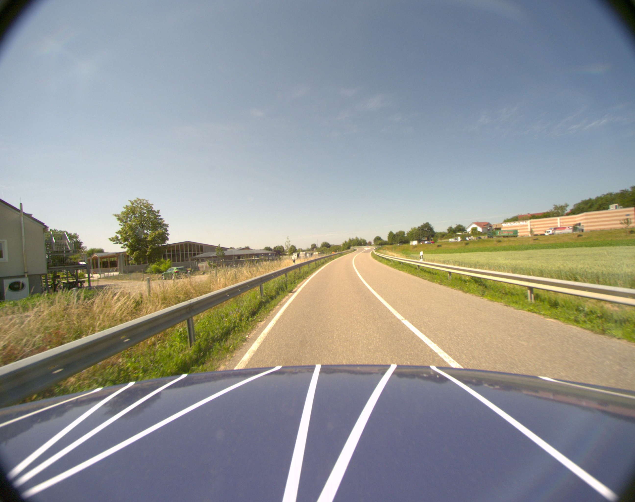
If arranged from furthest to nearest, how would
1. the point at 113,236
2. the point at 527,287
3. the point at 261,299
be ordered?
the point at 113,236 > the point at 261,299 > the point at 527,287

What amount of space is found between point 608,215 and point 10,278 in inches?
5167

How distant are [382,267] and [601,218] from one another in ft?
340

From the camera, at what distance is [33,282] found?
18018mm

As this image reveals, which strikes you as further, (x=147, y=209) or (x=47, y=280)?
(x=147, y=209)

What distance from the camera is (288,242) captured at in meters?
35.5

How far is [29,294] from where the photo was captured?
675 inches

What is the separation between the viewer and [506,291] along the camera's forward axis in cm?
799

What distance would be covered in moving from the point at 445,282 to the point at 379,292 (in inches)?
144

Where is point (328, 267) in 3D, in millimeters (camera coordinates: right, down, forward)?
(954, 1316, 21440)

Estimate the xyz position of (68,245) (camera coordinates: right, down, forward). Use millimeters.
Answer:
(-28193, -834, 25139)

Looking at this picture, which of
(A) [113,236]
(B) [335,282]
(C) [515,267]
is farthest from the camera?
(A) [113,236]

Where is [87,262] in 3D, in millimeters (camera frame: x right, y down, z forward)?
(-21948, 883, 21141)

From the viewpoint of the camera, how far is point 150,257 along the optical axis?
42400 mm

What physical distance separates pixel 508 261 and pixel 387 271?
1254cm

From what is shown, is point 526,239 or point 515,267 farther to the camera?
point 526,239

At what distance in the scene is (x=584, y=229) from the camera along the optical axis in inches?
2992

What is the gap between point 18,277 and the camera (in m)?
17.3

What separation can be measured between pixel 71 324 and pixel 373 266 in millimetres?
19302

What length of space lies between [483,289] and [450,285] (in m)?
1.48

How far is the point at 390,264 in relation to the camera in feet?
67.1

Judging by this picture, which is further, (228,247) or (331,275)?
(228,247)

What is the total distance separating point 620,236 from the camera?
216ft
